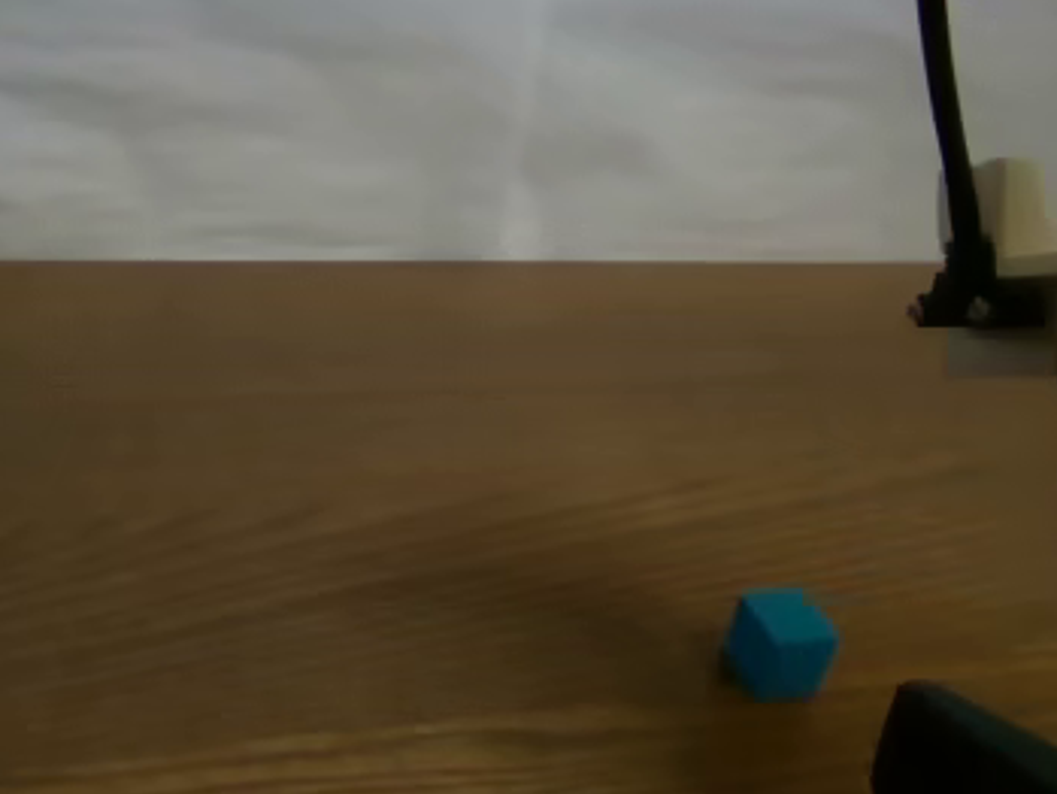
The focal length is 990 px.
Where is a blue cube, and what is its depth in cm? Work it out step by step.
Position in the image: (782, 643)
Opposite edges: (759, 698), (801, 591)
Apparent size = sqrt((801 - 759)^2 + (698 - 591)^2) = 115 px
True size ≈ 4.2 cm
Depth = focal length * true size / apparent size = 990 * 4.2 / 115 = 36.2 cm
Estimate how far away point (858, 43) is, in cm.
65.7
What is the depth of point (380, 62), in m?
0.60
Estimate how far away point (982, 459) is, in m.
0.51
